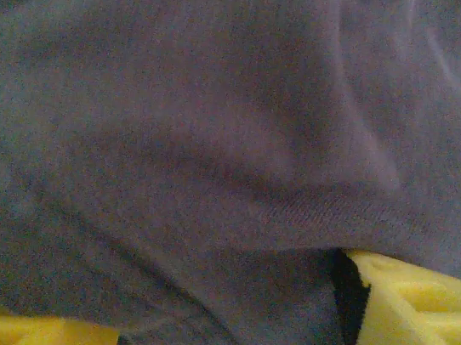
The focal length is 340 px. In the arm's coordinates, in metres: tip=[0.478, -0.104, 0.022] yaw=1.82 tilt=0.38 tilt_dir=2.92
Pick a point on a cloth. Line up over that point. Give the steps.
Cloth: pixel (222, 59)
Going straight down, the gripper lands at: (228, 265)
Offset right in the image ≈ -0.001 m
Offset up in the image ≈ 0.056 m
Image right, in the arm's axes = (cos(yaw), sin(yaw)) = (cos(1.82), sin(1.82)) = (-0.247, 0.969)
Image up, in the arm's axes = (-sin(yaw), cos(yaw)) = (-0.969, -0.247)
Move = offset right × image right + offset up × image up = -0.001 × (-0.247, 0.969) + 0.056 × (-0.969, -0.247) = (-0.054, -0.015) m
New position = tip + move = (0.478, -0.104) + (-0.054, -0.015) = (0.424, -0.119) m
Length of the move = √((-0.054)² + (-0.015)²) = 0.056 m
Lined up before the move (within 0.02 m)? 0.056 ≥ 0.02, so no
